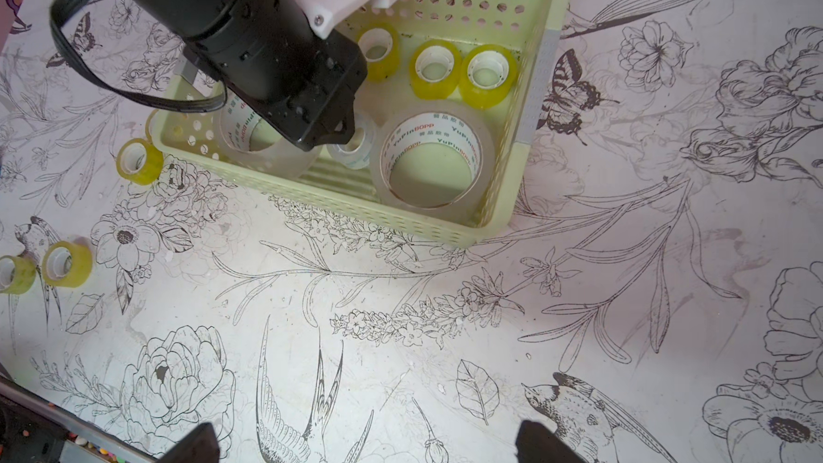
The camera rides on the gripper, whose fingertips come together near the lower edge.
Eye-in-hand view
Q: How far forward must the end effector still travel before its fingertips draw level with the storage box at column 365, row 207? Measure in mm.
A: 151 millimeters.
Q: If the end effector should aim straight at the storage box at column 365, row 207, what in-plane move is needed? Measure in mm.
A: Left: 4 millimeters, up: 23 millimeters.
